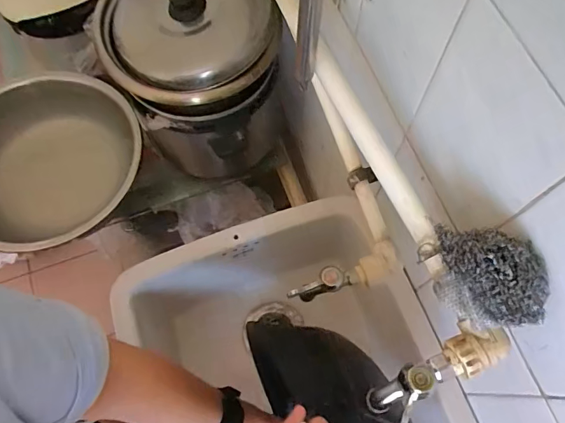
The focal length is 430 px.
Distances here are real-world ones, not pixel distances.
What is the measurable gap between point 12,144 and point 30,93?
190 millimetres

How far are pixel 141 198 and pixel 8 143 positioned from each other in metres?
0.410

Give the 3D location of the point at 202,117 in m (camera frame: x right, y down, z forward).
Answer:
(-0.134, -0.157, 0.731)

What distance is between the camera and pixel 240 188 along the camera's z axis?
3.568ft

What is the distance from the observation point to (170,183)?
3.246 feet

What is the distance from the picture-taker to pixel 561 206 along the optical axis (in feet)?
0.972

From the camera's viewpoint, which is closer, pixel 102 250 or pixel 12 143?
pixel 12 143

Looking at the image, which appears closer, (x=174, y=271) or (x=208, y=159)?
(x=174, y=271)

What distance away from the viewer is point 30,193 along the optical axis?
1.185 meters

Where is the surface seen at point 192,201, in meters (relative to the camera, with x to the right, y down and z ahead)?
(-0.231, -0.024, 1.105)

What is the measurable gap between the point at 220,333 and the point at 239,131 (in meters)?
0.375

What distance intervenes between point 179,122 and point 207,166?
17.2 centimetres

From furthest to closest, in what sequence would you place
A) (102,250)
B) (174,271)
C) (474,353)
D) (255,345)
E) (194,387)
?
1. (102,250)
2. (174,271)
3. (255,345)
4. (194,387)
5. (474,353)

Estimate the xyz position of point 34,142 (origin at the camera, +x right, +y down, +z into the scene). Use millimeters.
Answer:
(-610, -167, 1083)

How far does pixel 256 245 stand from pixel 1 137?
81.1cm

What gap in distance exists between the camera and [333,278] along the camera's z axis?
1.552ft

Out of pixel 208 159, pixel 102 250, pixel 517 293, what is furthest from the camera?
pixel 102 250

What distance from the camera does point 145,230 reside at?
1.232m

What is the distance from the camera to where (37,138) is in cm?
107.2

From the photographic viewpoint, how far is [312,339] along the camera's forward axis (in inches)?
19.36

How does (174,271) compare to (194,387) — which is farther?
(174,271)

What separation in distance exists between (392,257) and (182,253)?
0.314 metres

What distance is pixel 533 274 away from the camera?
1.028ft
